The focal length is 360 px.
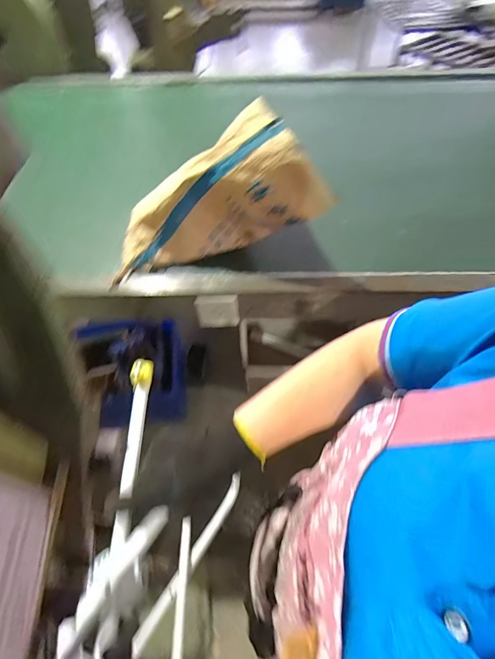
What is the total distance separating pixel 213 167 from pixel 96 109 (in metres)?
0.884

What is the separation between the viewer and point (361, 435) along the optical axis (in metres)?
0.262

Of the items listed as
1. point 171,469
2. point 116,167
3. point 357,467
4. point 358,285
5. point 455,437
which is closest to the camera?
point 455,437

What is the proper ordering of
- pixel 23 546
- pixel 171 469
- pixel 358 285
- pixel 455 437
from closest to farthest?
1. pixel 23 546
2. pixel 455 437
3. pixel 171 469
4. pixel 358 285

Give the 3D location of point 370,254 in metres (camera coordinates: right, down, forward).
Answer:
(0.334, -0.204, 0.966)

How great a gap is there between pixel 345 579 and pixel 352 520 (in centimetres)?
3.0

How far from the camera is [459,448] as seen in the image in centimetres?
19.2

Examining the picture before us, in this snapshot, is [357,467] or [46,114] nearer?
[357,467]

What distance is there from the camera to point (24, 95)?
1.166m

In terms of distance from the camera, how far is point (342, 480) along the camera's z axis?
0.235 m

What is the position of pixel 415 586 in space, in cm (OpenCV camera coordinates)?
(8.2, 12.5, 17.3)

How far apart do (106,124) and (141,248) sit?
81.5 cm

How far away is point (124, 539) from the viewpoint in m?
0.357

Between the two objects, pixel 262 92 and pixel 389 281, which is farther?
pixel 262 92

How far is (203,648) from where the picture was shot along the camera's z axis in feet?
3.486

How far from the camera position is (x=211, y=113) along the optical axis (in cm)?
126.6

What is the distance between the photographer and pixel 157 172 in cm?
147.7

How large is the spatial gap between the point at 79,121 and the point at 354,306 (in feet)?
3.831

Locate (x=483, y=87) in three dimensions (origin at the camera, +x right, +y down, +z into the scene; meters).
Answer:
(0.821, -0.844, 1.239)

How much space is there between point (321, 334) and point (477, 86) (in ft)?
3.600

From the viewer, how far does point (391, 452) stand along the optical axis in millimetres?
215

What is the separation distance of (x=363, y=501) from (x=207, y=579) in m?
1.202

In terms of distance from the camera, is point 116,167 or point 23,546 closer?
point 23,546
